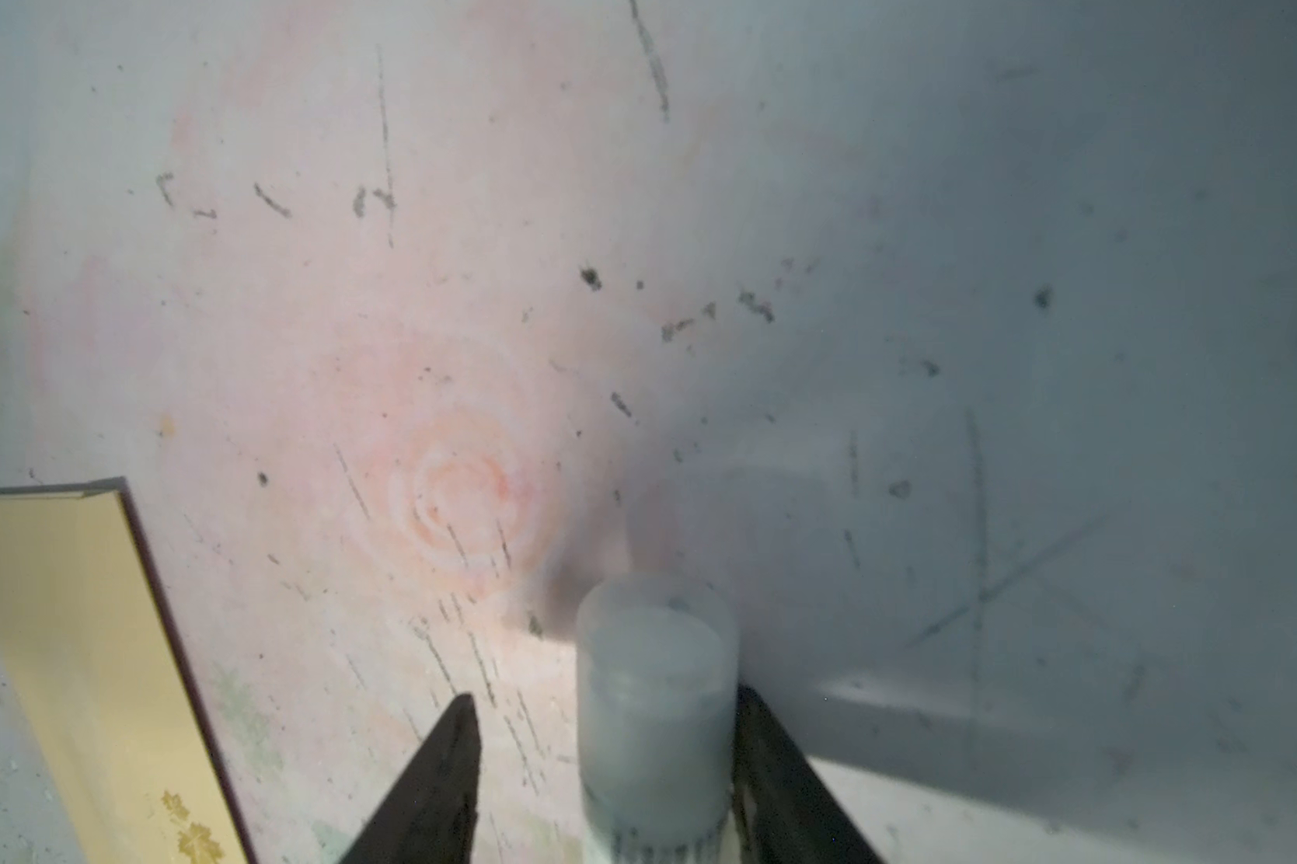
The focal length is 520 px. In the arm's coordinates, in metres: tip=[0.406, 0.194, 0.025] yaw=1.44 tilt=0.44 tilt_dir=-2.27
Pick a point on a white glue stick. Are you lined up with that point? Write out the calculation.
White glue stick: pixel (654, 707)
Spot straight below the gripper: (591, 720)
Offset right in the image ≈ 0.014 m
Offset up in the image ≈ 0.016 m
Image right, in the arm's axes = (cos(yaw), sin(yaw)) = (cos(1.44), sin(1.44)) = (0.130, 0.991)
Image up, in the arm's axes = (-sin(yaw), cos(yaw)) = (-0.991, 0.130)
Move = offset right × image right + offset up × image up = 0.014 × (0.130, 0.991) + 0.016 × (-0.991, 0.130) = (-0.014, 0.016) m
Target = tip + move = (0.406, 0.194) + (-0.014, 0.016) = (0.392, 0.210) m
Length of the move = √((-0.014)² + 0.016²) = 0.021 m
Lined up (within 0.02 m)? 0.021 ≥ 0.02, so no
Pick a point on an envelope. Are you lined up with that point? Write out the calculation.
Envelope: pixel (81, 641)
Spot straight below the gripper: (591, 720)
Offset right in the image ≈ -0.183 m
Offset up in the image ≈ -0.035 m (as if seen from straight overhead; perspective puts the point's pixel above the landing spot)
Image right, in the arm's axes = (cos(yaw), sin(yaw)) = (cos(1.44), sin(1.44)) = (0.130, 0.991)
Image up, in the arm's axes = (-sin(yaw), cos(yaw)) = (-0.991, 0.130)
Move = offset right × image right + offset up × image up = -0.183 × (0.130, 0.991) + (-0.035) × (-0.991, 0.130) = (0.011, -0.186) m
Target = tip + move = (0.406, 0.194) + (0.011, -0.186) = (0.417, 0.008) m
Length of the move = √(0.011² + (-0.186)²) = 0.186 m
Lined up (within 0.02 m)? 0.186 ≥ 0.02, so no
